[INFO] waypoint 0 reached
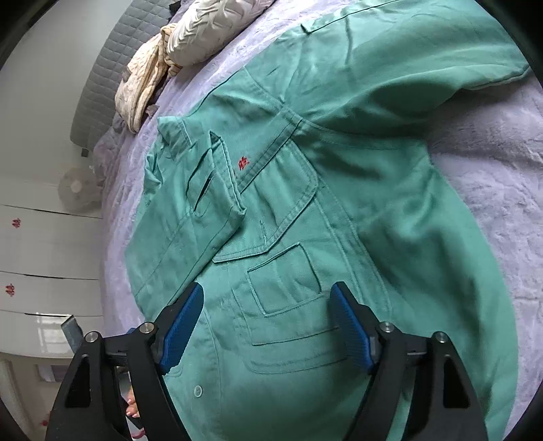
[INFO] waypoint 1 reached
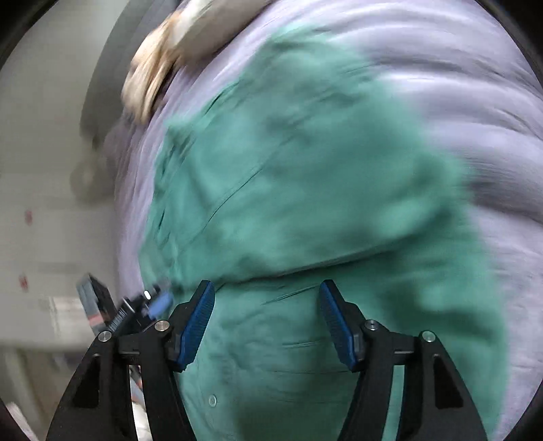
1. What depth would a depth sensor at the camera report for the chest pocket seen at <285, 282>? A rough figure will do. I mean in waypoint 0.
Estimated at 0.15m.
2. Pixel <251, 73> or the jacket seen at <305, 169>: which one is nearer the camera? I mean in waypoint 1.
The closer one is the jacket seen at <305, 169>.
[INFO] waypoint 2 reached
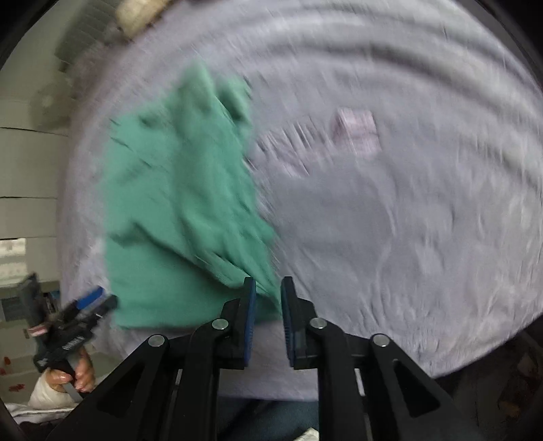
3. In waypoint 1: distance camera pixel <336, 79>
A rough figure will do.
Its depth is about 0.11m.
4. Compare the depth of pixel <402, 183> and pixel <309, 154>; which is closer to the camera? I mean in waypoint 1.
Pixel <402, 183>, by the look of it.
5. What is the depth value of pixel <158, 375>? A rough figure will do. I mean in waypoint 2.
0.05m or so.
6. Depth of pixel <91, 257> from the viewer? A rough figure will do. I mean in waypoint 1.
The depth is 1.55m.
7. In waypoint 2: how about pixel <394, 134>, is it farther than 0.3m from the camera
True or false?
False.
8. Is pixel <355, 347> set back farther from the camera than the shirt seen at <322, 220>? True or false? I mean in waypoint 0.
False.
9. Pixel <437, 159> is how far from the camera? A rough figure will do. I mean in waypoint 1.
0.07m from the camera.
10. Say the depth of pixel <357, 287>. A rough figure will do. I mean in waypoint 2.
Pixel <357, 287> sits about 0.16m away.
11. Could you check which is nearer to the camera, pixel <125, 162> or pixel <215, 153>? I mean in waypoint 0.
That would be pixel <215, 153>.
